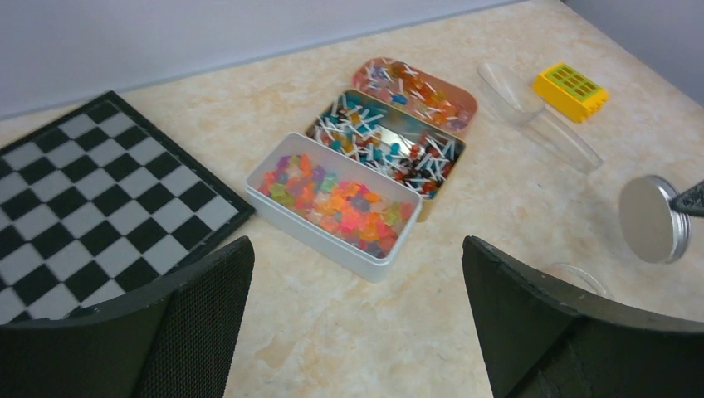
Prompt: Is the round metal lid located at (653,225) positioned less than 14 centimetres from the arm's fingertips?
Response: no

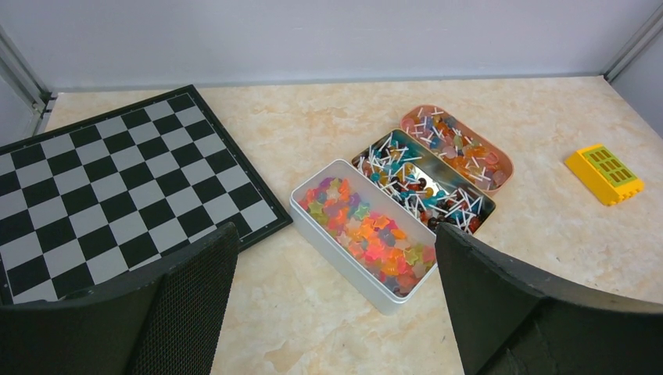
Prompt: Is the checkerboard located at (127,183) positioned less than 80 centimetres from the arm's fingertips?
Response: yes

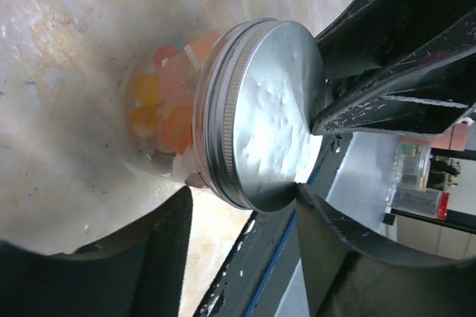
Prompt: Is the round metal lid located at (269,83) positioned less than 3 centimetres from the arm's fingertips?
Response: no

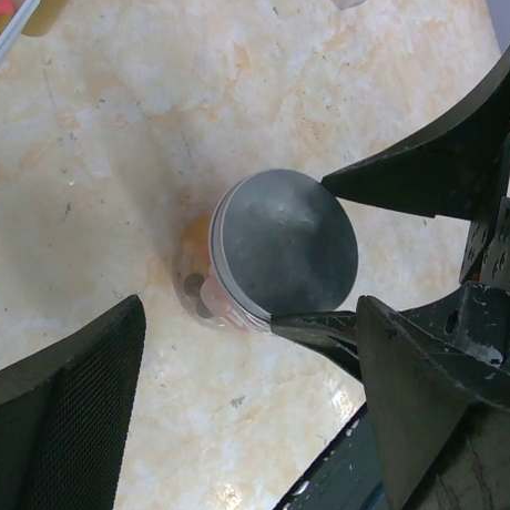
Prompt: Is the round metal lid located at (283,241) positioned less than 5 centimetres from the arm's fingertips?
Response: no

